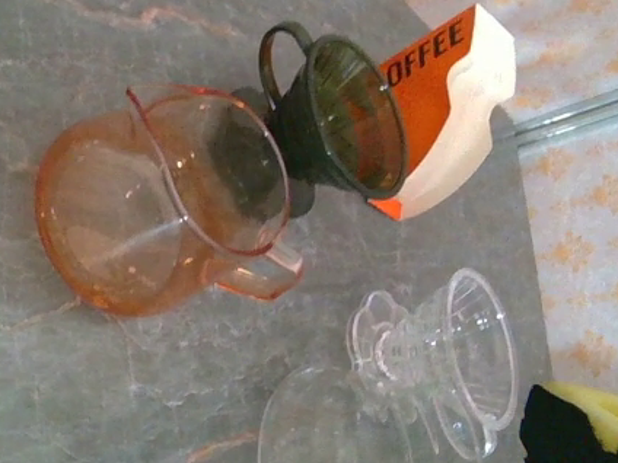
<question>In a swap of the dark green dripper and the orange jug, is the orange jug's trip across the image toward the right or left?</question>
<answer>right</answer>
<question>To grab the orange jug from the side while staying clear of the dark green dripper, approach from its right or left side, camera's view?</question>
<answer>left</answer>
